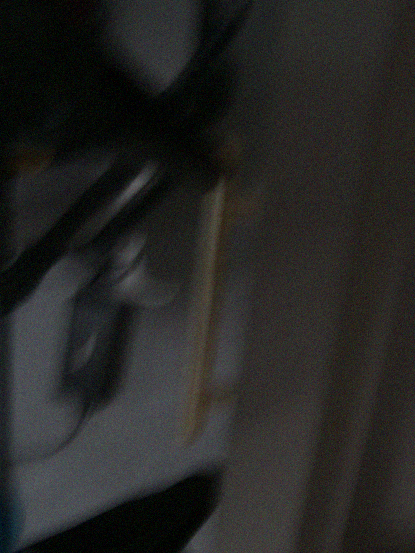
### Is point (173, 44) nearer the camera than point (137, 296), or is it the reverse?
point (173, 44)

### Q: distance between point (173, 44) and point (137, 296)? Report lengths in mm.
440 mm

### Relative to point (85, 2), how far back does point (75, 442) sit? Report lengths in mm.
385 mm

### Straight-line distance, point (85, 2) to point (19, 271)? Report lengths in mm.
303 mm

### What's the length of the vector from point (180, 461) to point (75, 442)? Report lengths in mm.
237 mm

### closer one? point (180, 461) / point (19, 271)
point (19, 271)

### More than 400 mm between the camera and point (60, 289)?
yes

